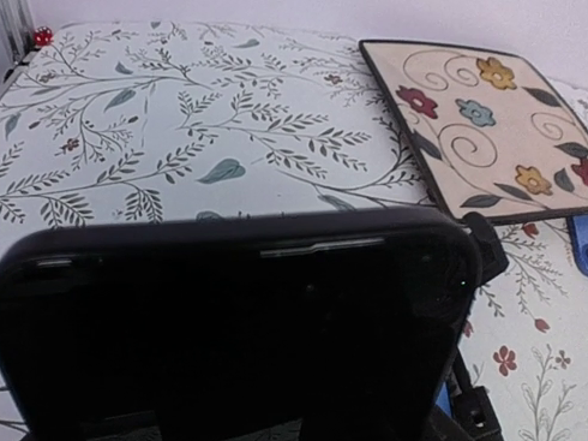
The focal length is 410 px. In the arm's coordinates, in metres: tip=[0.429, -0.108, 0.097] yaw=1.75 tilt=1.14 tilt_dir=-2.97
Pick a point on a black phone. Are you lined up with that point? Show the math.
Black phone: at (226, 329)
Going straight down, the gripper lands at: (246, 405)
Offset right in the picture: about -0.004 m
Offset up in the picture: about 0.000 m
Picture right, in the arm's axes = (cos(yaw), sin(yaw)) = (cos(1.75), sin(1.75)) = (-0.178, 0.984)
Picture up, in the arm's axes = (-sin(yaw), cos(yaw)) = (-0.984, -0.178)
Move = offset right * picture right + offset up * picture up = -0.004 * (-0.178, 0.984) + 0.000 * (-0.984, -0.178) = (0.001, -0.004) m
Target = tip + move = (0.429, -0.108) + (0.001, -0.004) = (0.430, -0.112) m
Distance to move = sqrt(0.001^2 + (-0.004)^2) = 0.004 m
Lined up (within 0.02 m)? 0.004 < 0.02, so yes
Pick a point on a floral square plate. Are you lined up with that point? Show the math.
Floral square plate: at (503, 150)
Going straight down, the gripper lands at: (246, 405)
Offset right in the picture: about 0.205 m
Offset up in the picture: about 0.187 m
Picture right, in the arm's axes = (cos(yaw), sin(yaw)) = (cos(1.75), sin(1.75)) = (-0.178, 0.984)
Picture up, in the arm's axes = (-sin(yaw), cos(yaw)) = (-0.984, -0.178)
Move = offset right * picture right + offset up * picture up = 0.205 * (-0.178, 0.984) + 0.187 * (-0.984, -0.178) = (-0.220, 0.168) m
Target = tip + move = (0.429, -0.108) + (-0.220, 0.168) = (0.209, 0.060) m
Distance to move = sqrt((-0.220)^2 + 0.168^2) = 0.277 m
Lined up (within 0.02 m)? 0.277 >= 0.02, so no
